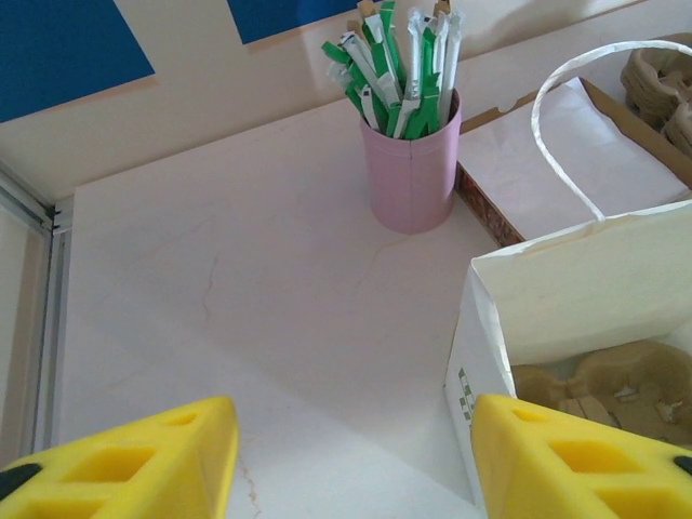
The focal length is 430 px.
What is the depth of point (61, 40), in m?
0.506
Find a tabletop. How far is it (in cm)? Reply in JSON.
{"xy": [216, 280], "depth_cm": 53.2}
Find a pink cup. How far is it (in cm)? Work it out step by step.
Location: (410, 162)
Endpoints: (368, 171), (456, 159)
Apparent size = √((456 − 368)² + (171 − 159)²) = 89 px
Physical size ≈ 9.6 cm
Depth = focal length × physical size ÷ apparent size = 430 × 9.6 ÷ 89 = 46.4 cm
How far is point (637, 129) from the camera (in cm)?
50.7
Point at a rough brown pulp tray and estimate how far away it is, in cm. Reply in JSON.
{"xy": [607, 390], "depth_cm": 38.7}
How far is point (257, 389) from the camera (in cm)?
45.3
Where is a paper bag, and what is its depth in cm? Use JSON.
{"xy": [585, 269], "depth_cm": 24.7}
